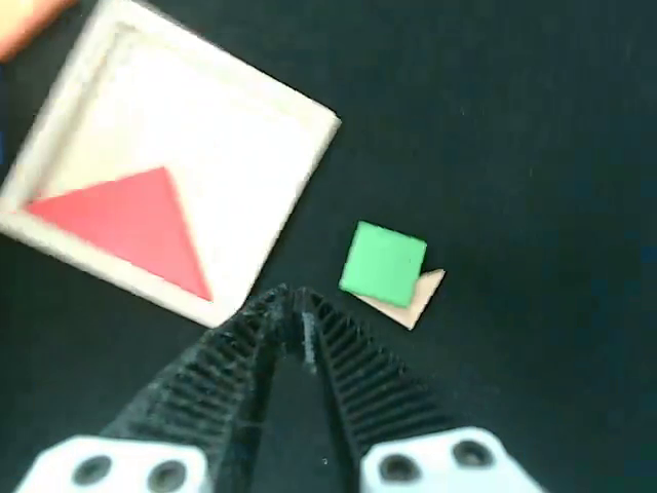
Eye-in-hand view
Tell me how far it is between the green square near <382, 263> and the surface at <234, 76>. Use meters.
Around 0.114 m, point to point.

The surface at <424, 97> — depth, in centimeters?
The depth is 24.2 cm.

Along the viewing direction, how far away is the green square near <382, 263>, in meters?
Somewhere near 0.223 m.

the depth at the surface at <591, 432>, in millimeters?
It's about 258 mm away.

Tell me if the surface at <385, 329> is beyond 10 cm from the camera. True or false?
true

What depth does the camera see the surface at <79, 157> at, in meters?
It's about 0.216 m away.

